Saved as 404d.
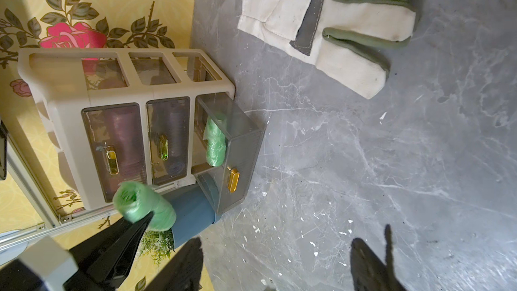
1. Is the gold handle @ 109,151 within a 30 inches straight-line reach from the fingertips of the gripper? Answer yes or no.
yes
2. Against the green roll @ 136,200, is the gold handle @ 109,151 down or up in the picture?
up
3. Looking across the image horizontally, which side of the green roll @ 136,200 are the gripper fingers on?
right
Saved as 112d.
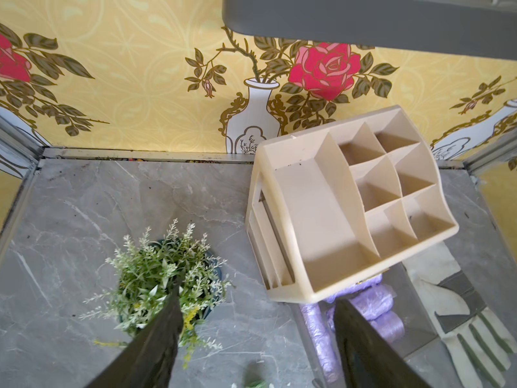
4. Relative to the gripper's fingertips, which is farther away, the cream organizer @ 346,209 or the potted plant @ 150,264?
the potted plant
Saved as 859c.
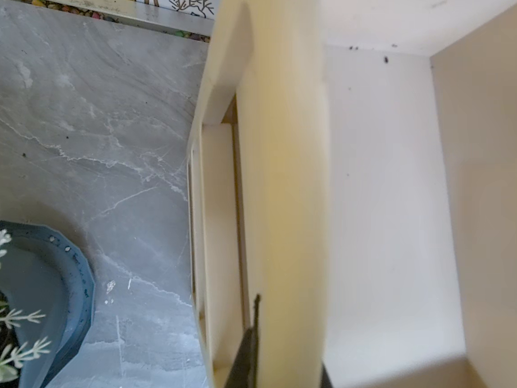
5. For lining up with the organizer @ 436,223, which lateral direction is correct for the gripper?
right
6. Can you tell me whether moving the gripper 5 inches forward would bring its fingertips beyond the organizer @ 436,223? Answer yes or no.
yes
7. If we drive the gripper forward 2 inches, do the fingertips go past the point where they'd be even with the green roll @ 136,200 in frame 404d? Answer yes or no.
no
